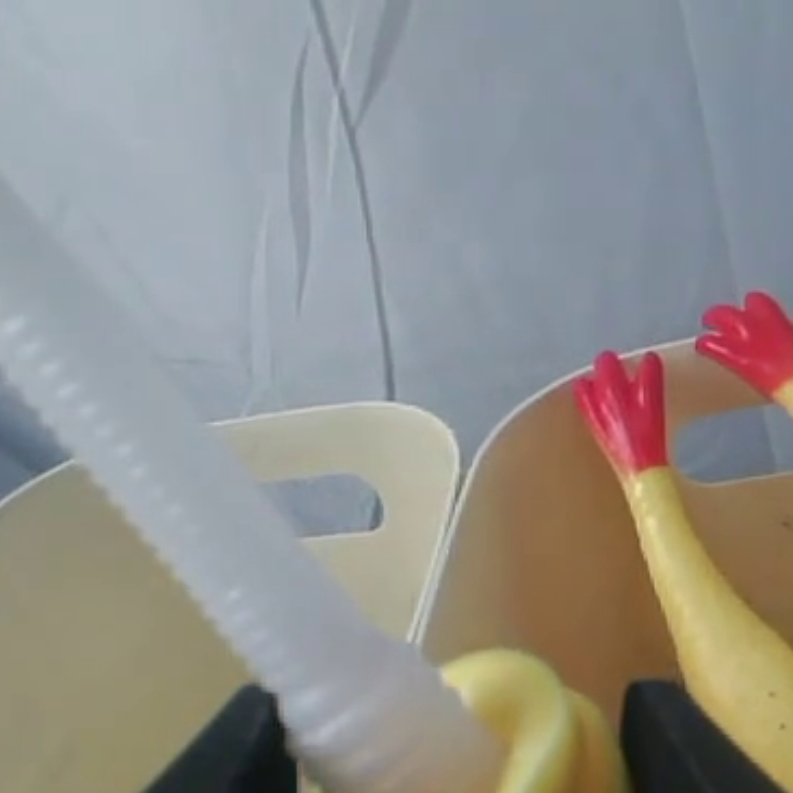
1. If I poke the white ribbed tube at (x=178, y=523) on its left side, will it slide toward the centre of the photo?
yes
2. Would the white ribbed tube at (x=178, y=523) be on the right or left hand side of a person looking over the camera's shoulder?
left
